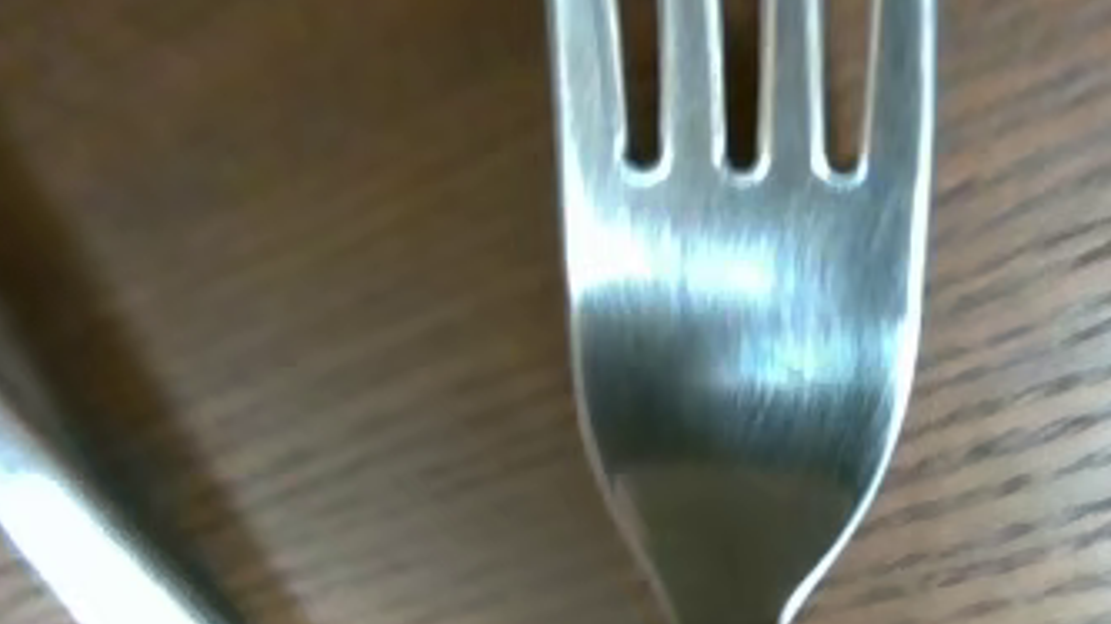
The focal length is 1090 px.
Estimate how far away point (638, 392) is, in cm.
8.9
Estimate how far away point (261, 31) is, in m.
0.082
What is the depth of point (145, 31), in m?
0.082
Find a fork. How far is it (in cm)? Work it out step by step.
Pixel: (742, 261)
Edges: (565, 256), (922, 256)
Size in the image = 922 - 565 = 357 px
Actual size ≈ 2.8 cm
Distance from the camera = focal length · actual size / size in the image = 1090 · 2.8 / 357 = 8.5 cm
